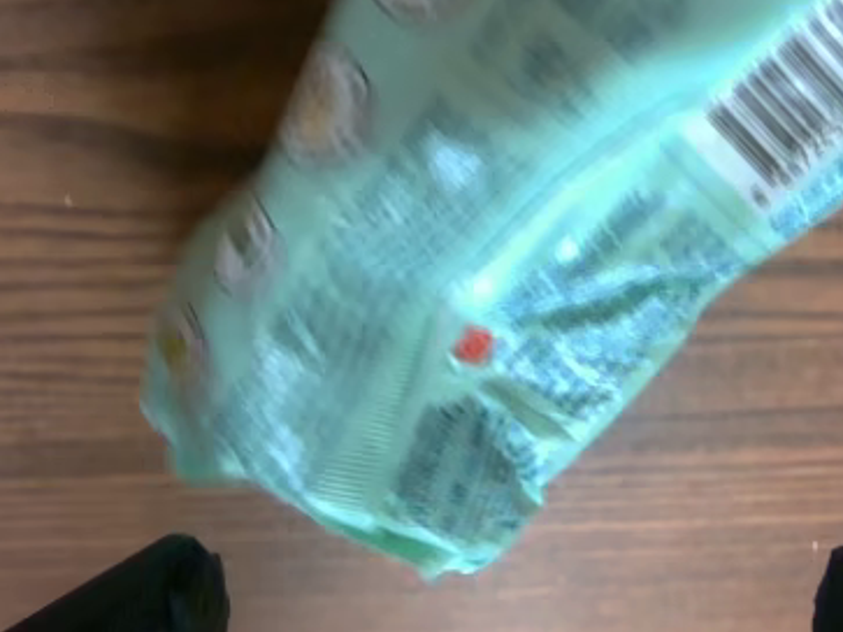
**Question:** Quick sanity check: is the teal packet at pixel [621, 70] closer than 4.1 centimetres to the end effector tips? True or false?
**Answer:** false

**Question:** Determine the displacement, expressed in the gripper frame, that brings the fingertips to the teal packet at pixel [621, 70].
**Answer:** right 1.3 centimetres; up 5.9 centimetres; forward 1.8 centimetres

